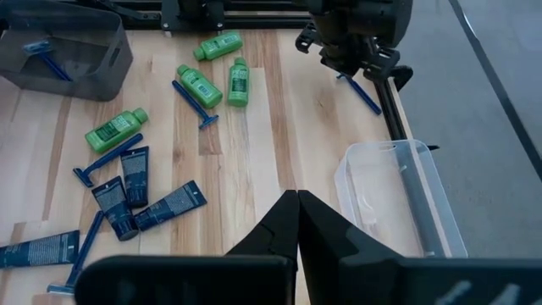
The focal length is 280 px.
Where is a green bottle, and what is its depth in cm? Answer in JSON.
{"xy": [123, 126], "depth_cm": 45.4}
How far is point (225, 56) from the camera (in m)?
0.563
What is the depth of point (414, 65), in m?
1.837
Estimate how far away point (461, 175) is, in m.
1.530
